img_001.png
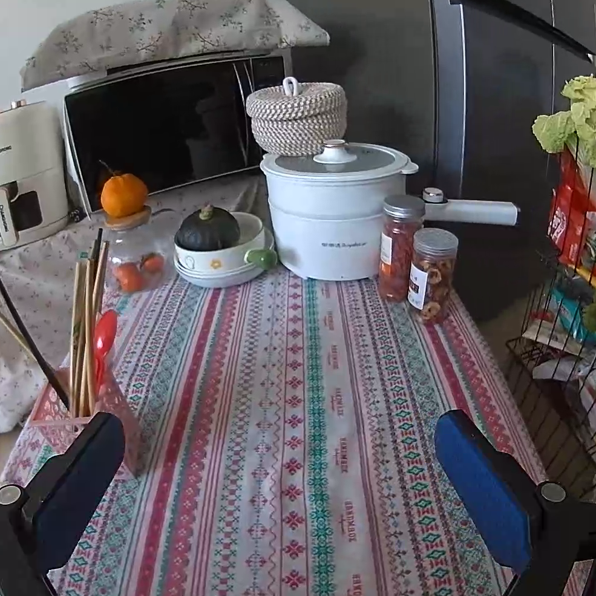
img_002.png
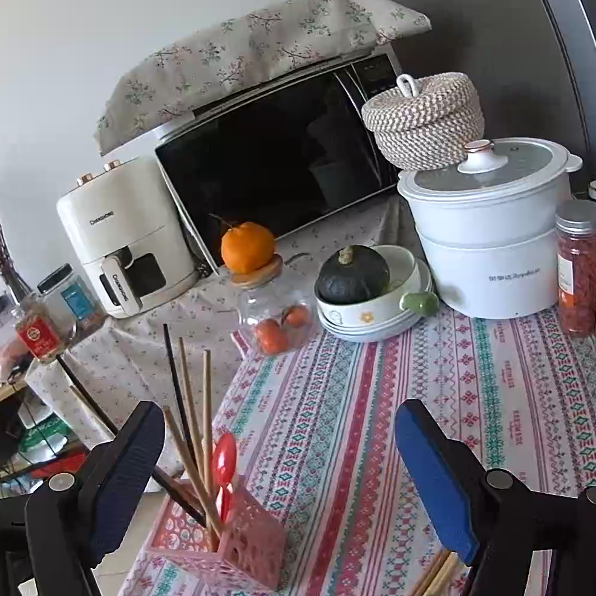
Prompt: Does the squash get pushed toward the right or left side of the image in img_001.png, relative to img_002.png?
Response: left

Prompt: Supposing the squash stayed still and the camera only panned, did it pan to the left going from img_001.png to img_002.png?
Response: yes

